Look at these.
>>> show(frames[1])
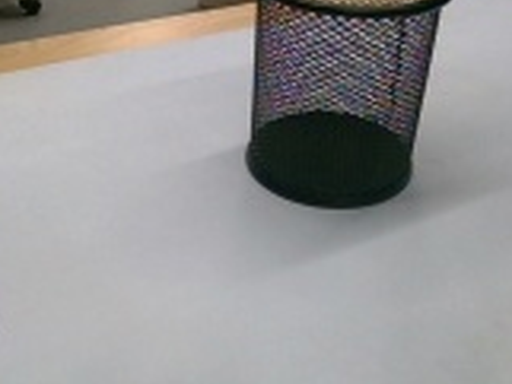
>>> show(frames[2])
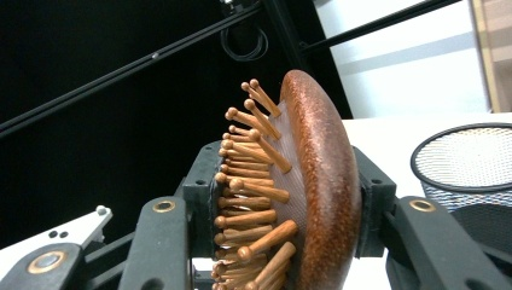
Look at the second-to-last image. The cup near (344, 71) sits 28.3 centimetres from the camera.
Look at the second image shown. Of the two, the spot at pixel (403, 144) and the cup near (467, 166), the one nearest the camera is the cup near (467, 166).
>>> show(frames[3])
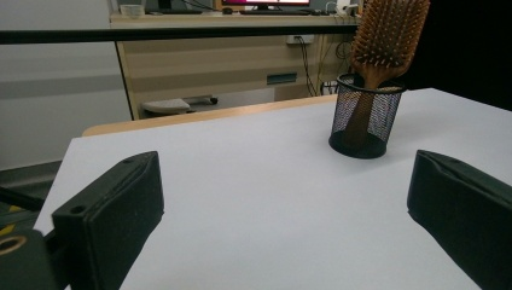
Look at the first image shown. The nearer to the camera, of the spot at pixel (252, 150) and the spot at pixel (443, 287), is the spot at pixel (443, 287).
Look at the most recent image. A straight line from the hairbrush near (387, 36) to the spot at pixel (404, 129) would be 17.7 centimetres long.
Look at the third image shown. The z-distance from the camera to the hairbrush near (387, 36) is 34.7 centimetres.
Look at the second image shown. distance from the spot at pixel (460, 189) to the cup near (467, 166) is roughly 6.8 centimetres
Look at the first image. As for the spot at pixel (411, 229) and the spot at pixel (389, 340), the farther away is the spot at pixel (411, 229).
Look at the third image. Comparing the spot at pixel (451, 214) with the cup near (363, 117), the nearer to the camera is the spot at pixel (451, 214).
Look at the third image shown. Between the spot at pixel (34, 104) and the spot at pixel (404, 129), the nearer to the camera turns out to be the spot at pixel (404, 129).
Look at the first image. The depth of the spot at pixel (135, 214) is 31.2 centimetres.
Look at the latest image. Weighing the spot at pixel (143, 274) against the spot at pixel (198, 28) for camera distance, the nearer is the spot at pixel (143, 274).
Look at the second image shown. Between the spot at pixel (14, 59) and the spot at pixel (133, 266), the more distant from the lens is the spot at pixel (14, 59).
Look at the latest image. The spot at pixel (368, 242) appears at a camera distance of 23.5 centimetres.
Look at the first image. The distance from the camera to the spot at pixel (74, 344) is 24.7 centimetres.
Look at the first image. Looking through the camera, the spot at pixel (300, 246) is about 29.8 centimetres away.
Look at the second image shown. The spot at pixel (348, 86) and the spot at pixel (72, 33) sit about 149.4 centimetres from each other.
